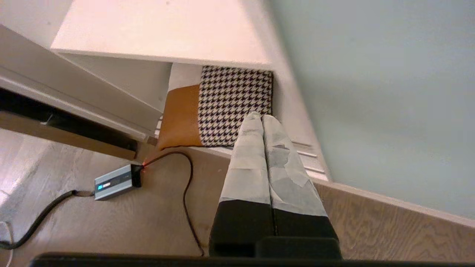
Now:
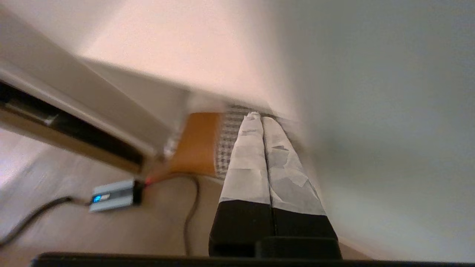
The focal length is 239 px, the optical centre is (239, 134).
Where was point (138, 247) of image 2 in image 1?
[145, 223]
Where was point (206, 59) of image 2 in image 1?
[165, 31]
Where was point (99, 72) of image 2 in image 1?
[76, 63]
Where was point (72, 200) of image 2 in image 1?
[78, 192]
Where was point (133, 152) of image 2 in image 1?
[127, 140]
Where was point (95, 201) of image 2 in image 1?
[98, 190]
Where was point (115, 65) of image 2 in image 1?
[87, 51]
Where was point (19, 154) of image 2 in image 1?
[21, 159]
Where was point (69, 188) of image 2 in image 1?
[73, 182]
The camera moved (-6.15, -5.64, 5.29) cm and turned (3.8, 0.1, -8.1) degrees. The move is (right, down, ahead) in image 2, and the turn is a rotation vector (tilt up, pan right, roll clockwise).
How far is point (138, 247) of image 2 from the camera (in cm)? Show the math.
Match in image 1: (145, 223)
Lens distortion: small
With the camera's turn undone = (145, 223) rotated by (-3.8, -0.1, 8.1) degrees = (129, 227)
Disparity in y = 227 - 247 = -20 px
Pixels from centre = 227 - 134 = 93 px
Depth = (focal length * move down - pixels from centre * move ahead) / disparity = (239 * (-5.64) - 93 * 5.29) / (-20) = (-1347.96 - 491.97) / (-20) = -1839.93 / (-20) = 92.0 cm
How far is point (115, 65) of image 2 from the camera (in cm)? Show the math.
Match in image 1: (87, 51)
Lens distortion: small
With the camera's turn undone = (87, 51) rotated by (-3.8, -0.1, 8.1) degrees = (102, 48)
Disparity in y = 48 - 65 = -17 px
Pixels from centre = 48 - 134 = -86 px
Depth = (focal length * move down - pixels from centre * move ahead) / disparity = (239 * (-5.64) - (-86) * 5.29) / (-17) = (-1347.96 - (-454.94)) / (-17) = -893.02 / (-17) = 52.5 cm
